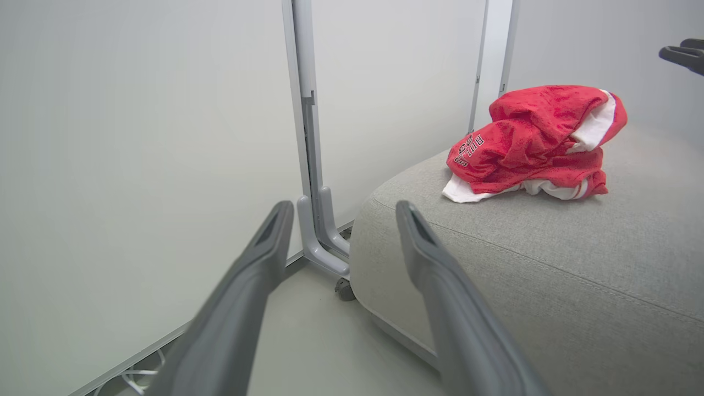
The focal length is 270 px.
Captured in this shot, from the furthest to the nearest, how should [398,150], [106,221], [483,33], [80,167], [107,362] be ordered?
[483,33] → [398,150] → [107,362] → [106,221] → [80,167]

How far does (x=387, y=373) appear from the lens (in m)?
0.533

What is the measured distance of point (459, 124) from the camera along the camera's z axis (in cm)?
144.0

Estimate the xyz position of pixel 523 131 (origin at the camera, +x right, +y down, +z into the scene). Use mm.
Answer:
(231, -78, 359)

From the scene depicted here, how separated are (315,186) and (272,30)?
0.389m

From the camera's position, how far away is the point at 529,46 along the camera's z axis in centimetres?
124.3

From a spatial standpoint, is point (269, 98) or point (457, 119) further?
point (457, 119)

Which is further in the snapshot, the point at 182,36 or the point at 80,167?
the point at 182,36

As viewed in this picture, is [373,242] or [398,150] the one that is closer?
[373,242]

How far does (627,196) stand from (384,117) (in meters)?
0.666

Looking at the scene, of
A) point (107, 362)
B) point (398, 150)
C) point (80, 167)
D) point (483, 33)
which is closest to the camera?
point (80, 167)

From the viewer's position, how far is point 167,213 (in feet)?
1.598

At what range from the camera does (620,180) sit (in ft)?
1.360

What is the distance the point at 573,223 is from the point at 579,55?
1.187 meters

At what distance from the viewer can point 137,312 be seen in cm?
48.6

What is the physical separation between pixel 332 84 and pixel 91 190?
54.3 cm

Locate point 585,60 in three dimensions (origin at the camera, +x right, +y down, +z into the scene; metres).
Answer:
(0.975, -0.540, 1.084)

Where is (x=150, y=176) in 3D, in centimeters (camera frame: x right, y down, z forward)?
(-34.6, -2.2, 45.4)

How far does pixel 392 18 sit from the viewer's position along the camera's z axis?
815mm

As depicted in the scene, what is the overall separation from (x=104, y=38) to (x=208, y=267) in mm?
437

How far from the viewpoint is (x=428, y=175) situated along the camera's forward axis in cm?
51.9

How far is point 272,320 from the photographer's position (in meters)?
0.656

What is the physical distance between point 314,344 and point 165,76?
60.1 cm
